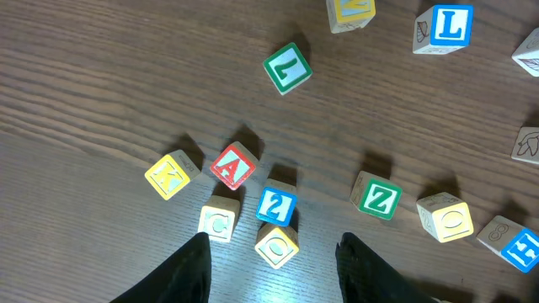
- Counting sideways only, which of the wooden cube located at [174, 171] or the block located at [442, 33] sits farther from the left side of the frame?
= the block
- If the wrist rolled 180 degrees so the camera is upside down, would the yellow-faced cube located at [220, 211] show up to the left or right of the block located at [442, 33]?
= right
- If this photo were placed immediately to the left of another photo, would the wooden cube located at [174, 171] be closer to the join than to this photo's outer edge?
= no
